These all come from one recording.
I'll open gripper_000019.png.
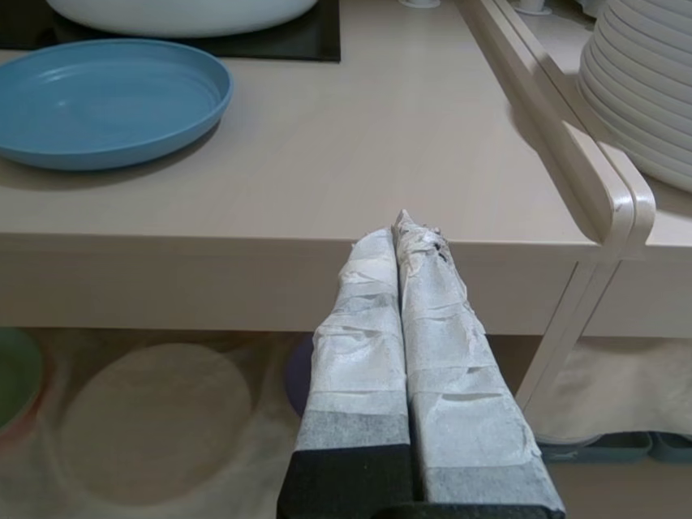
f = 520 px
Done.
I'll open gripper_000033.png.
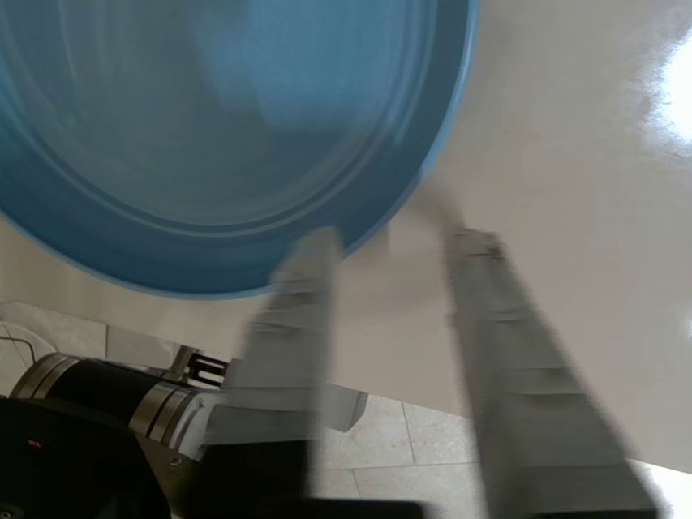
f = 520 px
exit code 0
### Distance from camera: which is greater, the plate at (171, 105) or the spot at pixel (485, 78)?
the plate at (171, 105)

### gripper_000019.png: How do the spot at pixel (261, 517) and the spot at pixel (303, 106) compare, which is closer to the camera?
the spot at pixel (303, 106)

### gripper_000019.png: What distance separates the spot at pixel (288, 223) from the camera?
roughly 0.313 m

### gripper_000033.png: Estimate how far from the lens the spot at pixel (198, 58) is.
roughly 0.179 m

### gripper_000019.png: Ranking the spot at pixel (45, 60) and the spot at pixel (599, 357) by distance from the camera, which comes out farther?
the spot at pixel (599, 357)

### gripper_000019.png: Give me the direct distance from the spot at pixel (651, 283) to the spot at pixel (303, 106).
roughly 0.286 m

